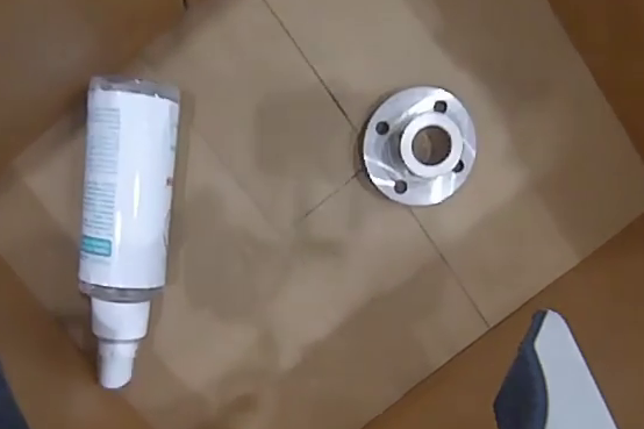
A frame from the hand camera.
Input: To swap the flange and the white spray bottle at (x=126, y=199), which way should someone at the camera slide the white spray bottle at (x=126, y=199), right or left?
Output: right
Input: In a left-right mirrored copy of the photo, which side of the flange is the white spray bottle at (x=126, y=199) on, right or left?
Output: right
